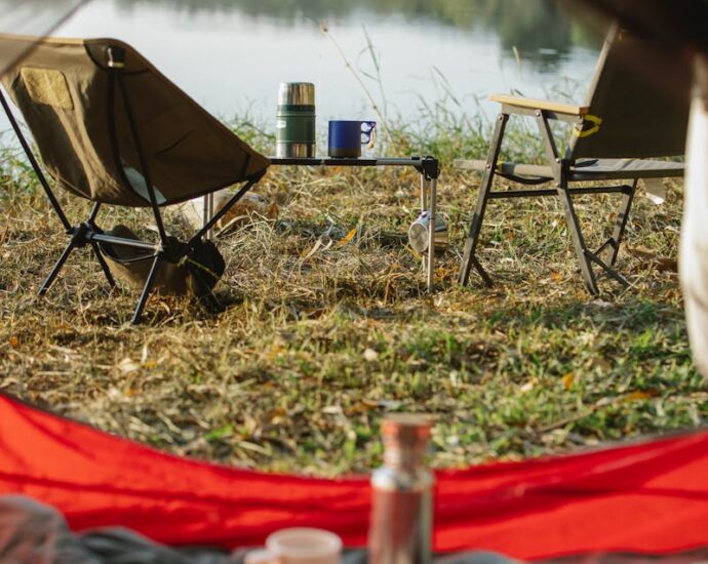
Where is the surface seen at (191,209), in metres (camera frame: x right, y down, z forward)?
(-0.79, -0.35, 5.55)

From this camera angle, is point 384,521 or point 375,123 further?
point 375,123

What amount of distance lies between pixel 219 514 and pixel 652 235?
139 inches

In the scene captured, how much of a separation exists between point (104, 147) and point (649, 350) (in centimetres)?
189

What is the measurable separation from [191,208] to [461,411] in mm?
2841

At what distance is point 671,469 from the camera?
2400 mm

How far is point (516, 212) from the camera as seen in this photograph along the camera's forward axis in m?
5.72

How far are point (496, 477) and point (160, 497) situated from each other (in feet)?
2.28

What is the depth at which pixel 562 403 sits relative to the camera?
3.08 metres

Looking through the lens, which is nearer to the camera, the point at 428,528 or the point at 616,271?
the point at 428,528

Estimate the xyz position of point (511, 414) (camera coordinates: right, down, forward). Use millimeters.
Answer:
(405, 342, 2949)

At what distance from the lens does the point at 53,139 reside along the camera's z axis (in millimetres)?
4051

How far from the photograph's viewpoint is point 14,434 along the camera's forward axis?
8.80 feet

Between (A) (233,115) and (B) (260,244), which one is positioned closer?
(B) (260,244)

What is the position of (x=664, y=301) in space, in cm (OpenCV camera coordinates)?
(112, 7, 414)

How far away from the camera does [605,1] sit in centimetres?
223

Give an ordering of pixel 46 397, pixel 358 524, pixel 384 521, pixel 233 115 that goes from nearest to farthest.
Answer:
pixel 384 521
pixel 358 524
pixel 46 397
pixel 233 115

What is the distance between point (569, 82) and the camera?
8203 mm

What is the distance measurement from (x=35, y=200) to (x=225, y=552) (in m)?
4.21

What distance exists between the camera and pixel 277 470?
8.63 ft

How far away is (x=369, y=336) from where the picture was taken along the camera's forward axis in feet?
11.7

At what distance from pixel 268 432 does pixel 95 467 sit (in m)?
0.52

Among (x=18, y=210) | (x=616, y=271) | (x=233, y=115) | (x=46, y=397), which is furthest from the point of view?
(x=233, y=115)
